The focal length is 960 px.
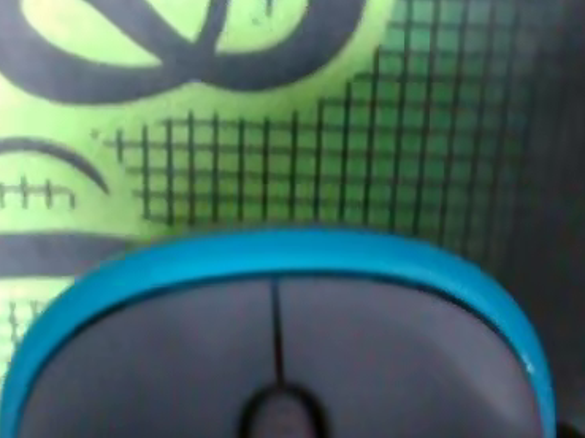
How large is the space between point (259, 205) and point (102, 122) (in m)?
0.03

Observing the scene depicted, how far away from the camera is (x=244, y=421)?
0.09 metres

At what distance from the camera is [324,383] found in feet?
0.30

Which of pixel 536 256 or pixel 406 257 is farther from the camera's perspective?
pixel 536 256

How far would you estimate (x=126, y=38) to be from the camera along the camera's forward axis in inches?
5.24

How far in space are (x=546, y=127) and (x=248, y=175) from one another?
1.64 inches

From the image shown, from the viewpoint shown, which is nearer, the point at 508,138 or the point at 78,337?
the point at 78,337

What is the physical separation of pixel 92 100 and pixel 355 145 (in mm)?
38

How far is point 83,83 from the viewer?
0.14 m

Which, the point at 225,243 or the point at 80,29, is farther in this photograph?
the point at 80,29

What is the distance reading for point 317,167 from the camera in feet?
0.46

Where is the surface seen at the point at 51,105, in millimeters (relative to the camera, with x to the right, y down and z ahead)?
(-34, -16, 137)

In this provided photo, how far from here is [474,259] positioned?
5.66 inches

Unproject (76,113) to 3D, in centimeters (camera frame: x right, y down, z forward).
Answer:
(-3.1, -1.5, 13.7)

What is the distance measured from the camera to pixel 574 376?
15.0cm

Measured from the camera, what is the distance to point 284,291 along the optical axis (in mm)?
92

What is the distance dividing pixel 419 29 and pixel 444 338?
0.05 m

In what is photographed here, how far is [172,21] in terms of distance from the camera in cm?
13.2

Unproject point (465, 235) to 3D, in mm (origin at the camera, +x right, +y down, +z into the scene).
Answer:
(25, 2, 143)

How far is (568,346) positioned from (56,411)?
85 millimetres

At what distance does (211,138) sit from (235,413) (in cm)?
5.6
